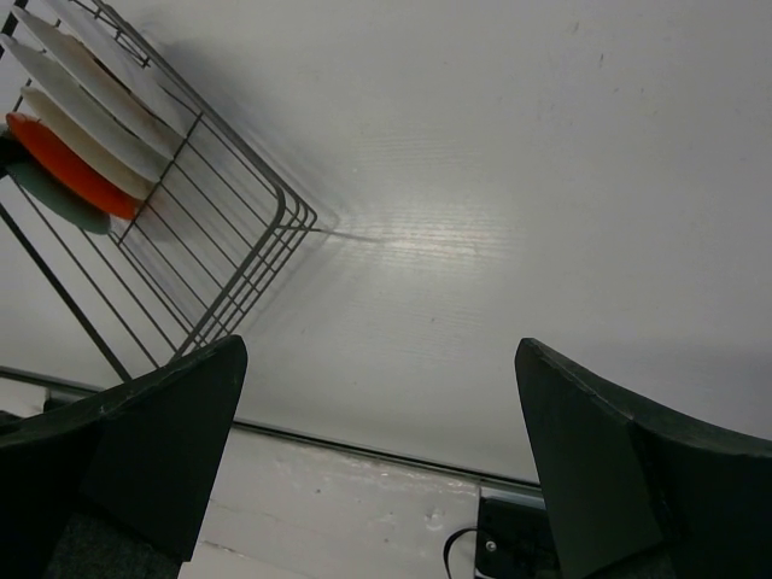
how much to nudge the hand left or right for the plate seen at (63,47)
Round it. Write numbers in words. Left: twenty-seven centimetres.
